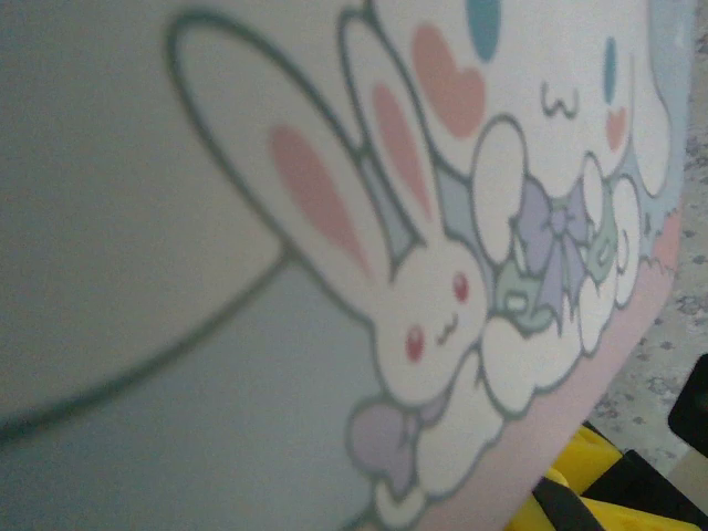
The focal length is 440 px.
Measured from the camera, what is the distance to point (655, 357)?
0.534 metres

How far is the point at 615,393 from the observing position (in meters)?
0.569

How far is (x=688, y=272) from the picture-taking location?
50.0cm

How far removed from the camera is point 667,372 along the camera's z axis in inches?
20.83

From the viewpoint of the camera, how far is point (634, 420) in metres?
0.560

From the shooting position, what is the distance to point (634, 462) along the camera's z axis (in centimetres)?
16.1
